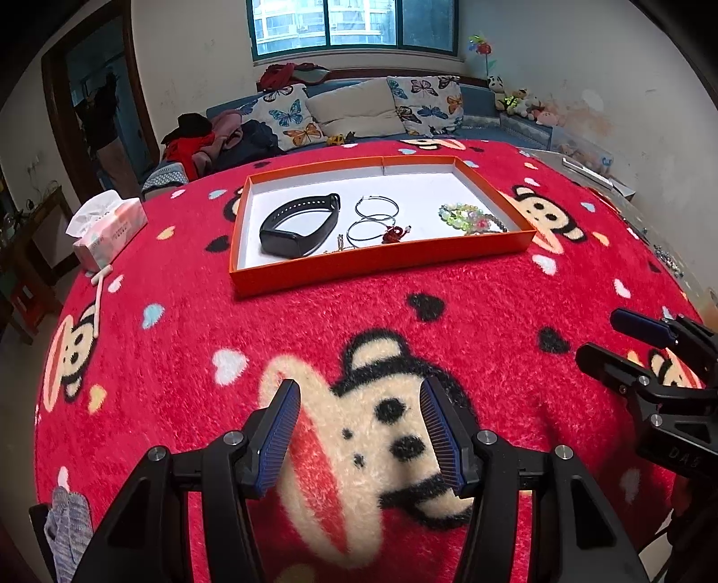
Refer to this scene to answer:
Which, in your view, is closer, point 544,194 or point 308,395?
point 308,395

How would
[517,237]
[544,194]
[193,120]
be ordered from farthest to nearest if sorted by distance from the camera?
[193,120] > [544,194] > [517,237]

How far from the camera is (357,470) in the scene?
14.1cm

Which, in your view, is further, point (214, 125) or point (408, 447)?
point (214, 125)

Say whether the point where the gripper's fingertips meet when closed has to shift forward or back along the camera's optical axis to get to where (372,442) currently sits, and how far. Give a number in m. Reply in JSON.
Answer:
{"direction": "forward", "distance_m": 0.021}

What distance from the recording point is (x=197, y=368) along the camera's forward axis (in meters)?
0.18

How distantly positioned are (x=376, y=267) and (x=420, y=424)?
133 millimetres

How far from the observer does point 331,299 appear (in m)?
0.22

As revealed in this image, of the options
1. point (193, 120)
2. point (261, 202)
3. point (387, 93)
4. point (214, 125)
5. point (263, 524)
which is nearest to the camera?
point (263, 524)

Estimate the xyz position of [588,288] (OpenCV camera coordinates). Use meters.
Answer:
(0.253, -0.026, 0.226)

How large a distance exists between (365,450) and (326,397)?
4.3 cm

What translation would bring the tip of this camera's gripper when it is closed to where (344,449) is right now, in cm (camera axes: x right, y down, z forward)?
(-0.9, 4.7, 1.8)

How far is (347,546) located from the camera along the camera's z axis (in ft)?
0.36

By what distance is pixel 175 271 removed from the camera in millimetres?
253

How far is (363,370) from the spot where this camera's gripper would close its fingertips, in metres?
0.05

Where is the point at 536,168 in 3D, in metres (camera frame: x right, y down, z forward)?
(0.359, -0.290, 0.418)

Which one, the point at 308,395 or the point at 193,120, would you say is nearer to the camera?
the point at 308,395

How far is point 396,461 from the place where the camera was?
5.63 inches

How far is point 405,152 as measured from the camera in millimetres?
423

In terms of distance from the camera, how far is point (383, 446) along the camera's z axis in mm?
149

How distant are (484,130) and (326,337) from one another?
7.540ft

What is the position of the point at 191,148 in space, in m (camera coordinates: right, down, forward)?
(-0.837, -0.817, 1.007)

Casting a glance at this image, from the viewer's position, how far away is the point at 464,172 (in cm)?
33.9

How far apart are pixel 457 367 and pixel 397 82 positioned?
1987 millimetres

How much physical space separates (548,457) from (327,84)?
2041mm

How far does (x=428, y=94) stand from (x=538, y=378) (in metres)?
2.03

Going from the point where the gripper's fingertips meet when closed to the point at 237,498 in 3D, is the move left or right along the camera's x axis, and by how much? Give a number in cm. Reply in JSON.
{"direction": "left", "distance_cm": 3.1}
